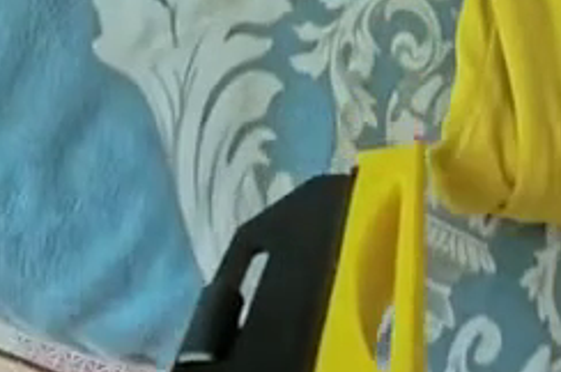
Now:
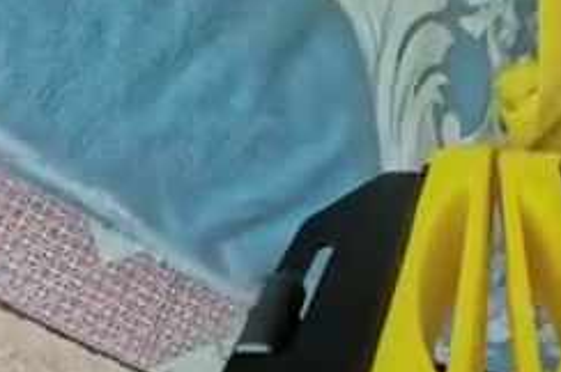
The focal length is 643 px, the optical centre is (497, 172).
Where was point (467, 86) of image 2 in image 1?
[303, 135]
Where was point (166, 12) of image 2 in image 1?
out of view
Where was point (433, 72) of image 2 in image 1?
[253, 128]
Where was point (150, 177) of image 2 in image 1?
out of view
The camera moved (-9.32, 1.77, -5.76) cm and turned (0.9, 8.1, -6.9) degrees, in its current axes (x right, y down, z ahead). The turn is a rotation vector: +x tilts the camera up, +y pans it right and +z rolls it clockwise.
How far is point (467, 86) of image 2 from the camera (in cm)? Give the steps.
Match in image 1: (303, 135)
Lens distortion: small
Corrected for the turn = (303, 135) rotated by (-0.9, -8.1, 6.9) degrees = (205, 113)
Parallax in x = 205 - 467 = -262 px
Pixels from centre = 205 - 497 = -292 px
Depth = (focal length × move right - pixels from centre × move ahead) / parallax = (643 × (-9.32) - (-292) × (-5.76)) / (-262) = (-5992.76 - 1681.92) / (-262) = -7674.68 / (-262) = 29.3 cm
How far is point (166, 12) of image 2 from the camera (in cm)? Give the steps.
Match in image 1: out of view, so can't triangulate
Estimated depth ≈ 19.8 cm
